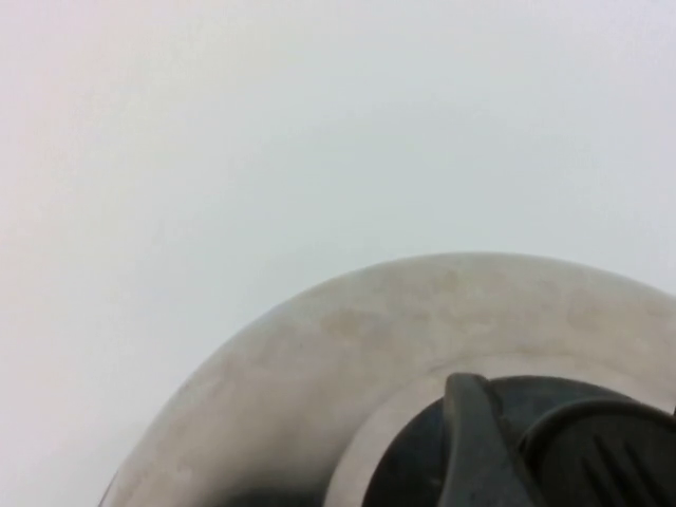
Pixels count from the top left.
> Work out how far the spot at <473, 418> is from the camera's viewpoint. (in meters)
~0.092 m
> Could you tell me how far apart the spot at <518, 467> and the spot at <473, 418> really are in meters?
~0.011 m
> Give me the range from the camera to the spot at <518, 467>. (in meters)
~0.081 m
